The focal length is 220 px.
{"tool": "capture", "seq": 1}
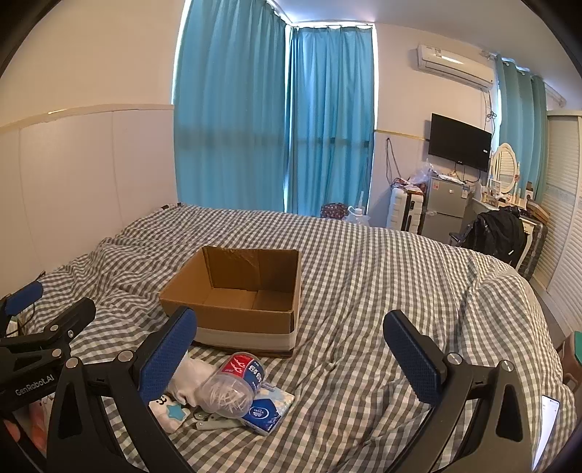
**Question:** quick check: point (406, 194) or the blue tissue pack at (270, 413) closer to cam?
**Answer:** blue tissue pack at (270, 413)

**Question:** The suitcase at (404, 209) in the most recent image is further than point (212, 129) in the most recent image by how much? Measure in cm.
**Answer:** 55

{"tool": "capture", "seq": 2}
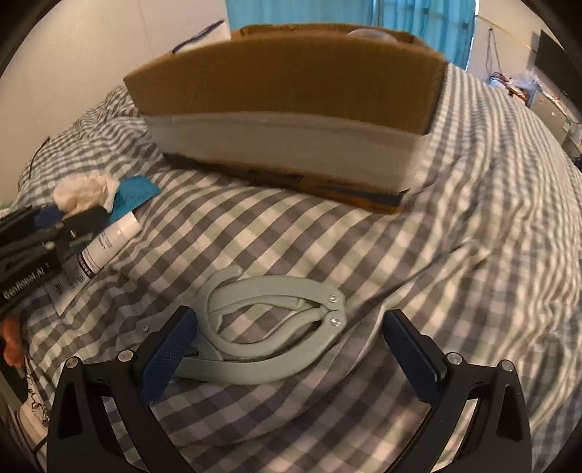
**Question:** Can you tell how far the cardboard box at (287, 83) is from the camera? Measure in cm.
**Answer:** 8

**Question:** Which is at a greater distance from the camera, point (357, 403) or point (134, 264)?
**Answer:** point (134, 264)

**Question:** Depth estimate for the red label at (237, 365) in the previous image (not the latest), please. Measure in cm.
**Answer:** 25

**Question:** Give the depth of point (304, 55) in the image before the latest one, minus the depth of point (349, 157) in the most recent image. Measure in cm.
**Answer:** 170

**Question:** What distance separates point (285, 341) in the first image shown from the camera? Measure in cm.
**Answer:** 31

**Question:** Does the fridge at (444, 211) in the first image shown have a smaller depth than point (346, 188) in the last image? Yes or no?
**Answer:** No

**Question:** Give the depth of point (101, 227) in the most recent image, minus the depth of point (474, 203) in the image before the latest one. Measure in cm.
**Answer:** -146

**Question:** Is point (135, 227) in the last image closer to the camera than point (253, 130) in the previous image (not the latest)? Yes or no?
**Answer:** Yes

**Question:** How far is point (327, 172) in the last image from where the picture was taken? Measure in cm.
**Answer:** 13

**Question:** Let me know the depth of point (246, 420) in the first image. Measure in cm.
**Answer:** 21

